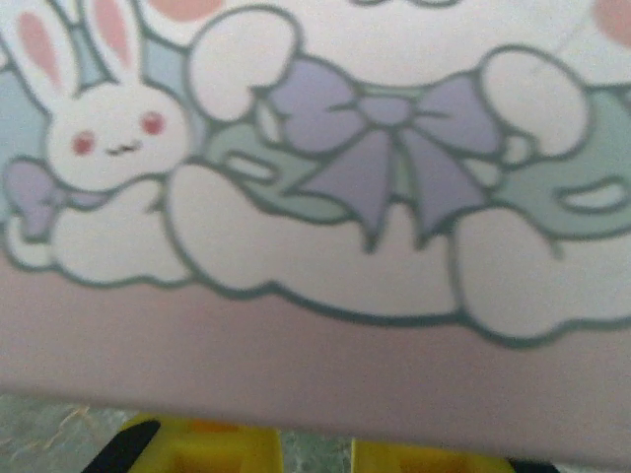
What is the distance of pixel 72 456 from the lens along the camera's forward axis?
10.5 centimetres

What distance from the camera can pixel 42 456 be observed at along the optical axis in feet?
0.34

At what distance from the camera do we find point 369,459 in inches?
2.32

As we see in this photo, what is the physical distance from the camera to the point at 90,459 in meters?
0.10

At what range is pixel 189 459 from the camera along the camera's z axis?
55 millimetres
